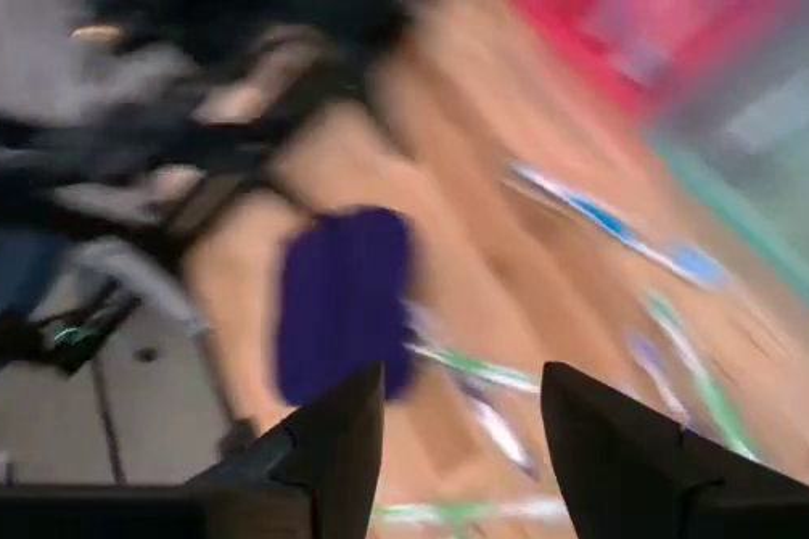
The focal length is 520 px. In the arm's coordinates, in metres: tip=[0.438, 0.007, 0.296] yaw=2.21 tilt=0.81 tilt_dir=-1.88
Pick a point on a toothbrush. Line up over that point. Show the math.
Toothbrush: pixel (689, 263)
Going straight down, the gripper lands at: (662, 420)
Offset right in the image ≈ 0.030 m
Offset up in the image ≈ 0.107 m
Image right, in the arm's axes = (cos(yaw), sin(yaw)) = (cos(2.21), sin(2.21)) = (-0.597, 0.803)
Image up, in the arm's axes = (-sin(yaw), cos(yaw)) = (-0.803, -0.597)
Move = offset right * image right + offset up * image up = 0.030 * (-0.597, 0.803) + 0.107 * (-0.803, -0.597) = (-0.104, -0.040) m
New position = tip + move = (0.438, 0.007) + (-0.104, -0.040) = (0.334, -0.033) m
Length of the move = sqrt((-0.104)^2 + (-0.040)^2) = 0.111 m
Lined up before moving (within 0.02 m)? 0.111 >= 0.02, so no
